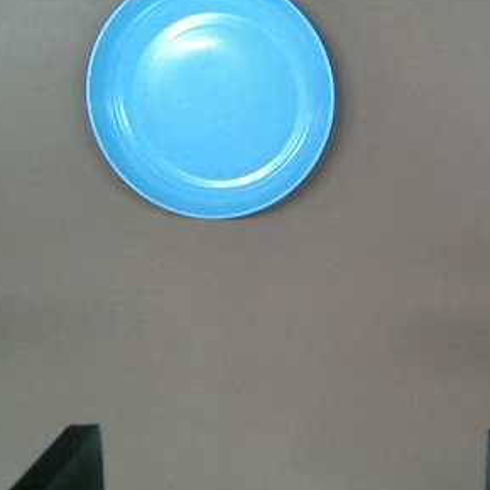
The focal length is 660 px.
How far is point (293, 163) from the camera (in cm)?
54.7
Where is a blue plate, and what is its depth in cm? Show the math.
Pixel: (210, 73)
Endpoints: (87, 93), (333, 93)
Size in the image = 333 - 87 = 246 px
Physical size: about 20.0 cm
Distance from the camera = focal length * physical size / size in the image = 660 * 20.0 / 246 = 53.7 cm
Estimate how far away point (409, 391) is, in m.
0.599
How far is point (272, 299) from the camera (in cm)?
58.1
